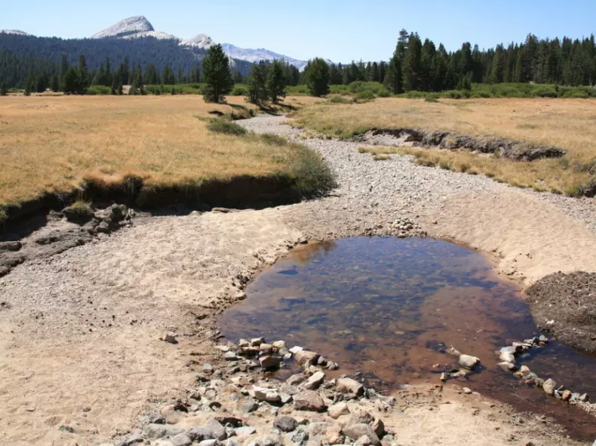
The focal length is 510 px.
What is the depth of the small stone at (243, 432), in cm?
783.2
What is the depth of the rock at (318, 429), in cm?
802.0
